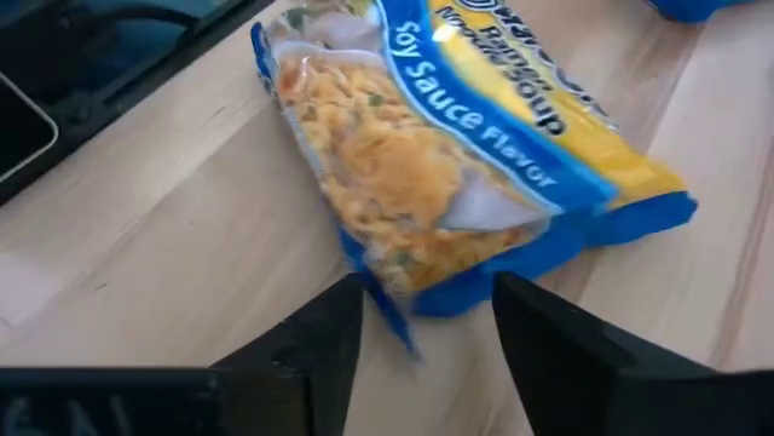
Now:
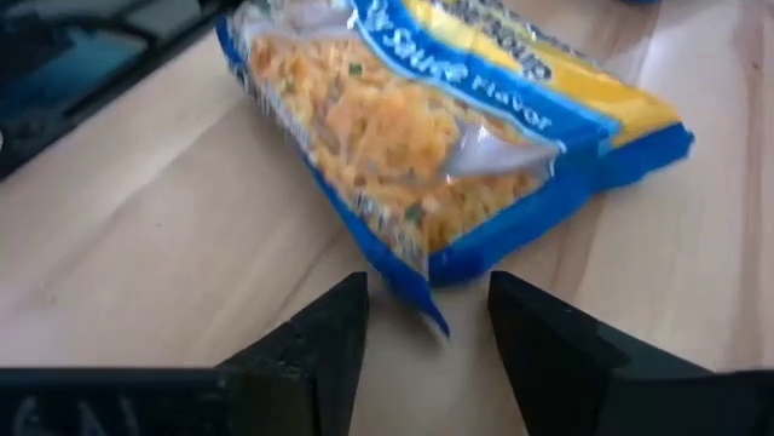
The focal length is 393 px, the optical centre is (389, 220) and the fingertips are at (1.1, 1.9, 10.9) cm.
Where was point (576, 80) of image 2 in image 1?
[587, 138]
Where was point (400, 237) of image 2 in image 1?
[389, 277]
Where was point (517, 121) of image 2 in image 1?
[519, 178]
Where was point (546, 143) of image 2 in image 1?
[542, 203]
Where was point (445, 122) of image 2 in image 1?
[451, 173]
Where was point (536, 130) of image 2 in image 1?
[536, 188]
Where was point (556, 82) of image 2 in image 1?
[567, 139]
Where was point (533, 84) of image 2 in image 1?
[544, 139]
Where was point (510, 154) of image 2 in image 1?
[504, 212]
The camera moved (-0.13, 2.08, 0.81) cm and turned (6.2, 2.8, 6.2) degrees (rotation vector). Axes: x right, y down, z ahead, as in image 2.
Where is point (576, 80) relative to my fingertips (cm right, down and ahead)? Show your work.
In image 1: (587, 138)
Lens distortion: small
Without the rotation = (587, 138) rotated by (-6.2, -2.8, -6.2) degrees = (553, 164)
Disparity in y = 164 − 80 = 84 px
Pixels from centre = 164 − 220 = -56 px
Depth = (focal length × move down − pixels from centre × move ahead) ÷ disparity = (393 × 2.08 − (-56) × 0.81) ÷ 84 = (817.44 − (-45.36)) ÷ 84 = 862.8 ÷ 84 = 10.3 cm
Right of the camera = (x − centre x) × depth ÷ focal length = (576 − 389) × 10.3 ÷ 393 = 4.9 cm
Down from the camera = (y − centre y) × depth ÷ focal length = (80 − 220) × 10.3 ÷ 393 = -3.7 cm
From the fingertips = (right, down, depth) − fingertips = (4.9, -3.7, 10.3) − (1.1, 1.9, 10.9) = (3.8, -5.6, -0.6) cm
Between the fingers? no
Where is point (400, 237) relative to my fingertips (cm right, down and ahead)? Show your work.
In image 1: (389, 277)
Lens distortion: small
Without the rotation = (389, 277) rotated by (-6.2, -2.8, -6.2) degrees = (378, 322)
Disparity in y = 322 − 237 = 85 px
Pixels from centre = 322 − 220 = 102 px
Depth = (focal length × move down − pixels from centre × move ahead) ÷ disparity = (393 × 2.08 − 102 × 0.81) ÷ 85 = (817.44 − 82.62) ÷ 85 = 734.82 ÷ 85 = 8.6 cm
Right of the camera = (x − centre x) × depth ÷ focal length = (400 − 389) × 8.6 ÷ 393 = 0.2 cm
Down from the camera = (y − centre y) × depth ÷ focal length = (237 − 220) × 8.6 ÷ 393 = 0.4 cm
From the fingertips = (right, down, depth) − fingertips = (0.2, 0.4, 8.6) − (1.1, 1.9, 10.9) = (-0.9, -1.5, -2.3) cm
Between the fingers? no
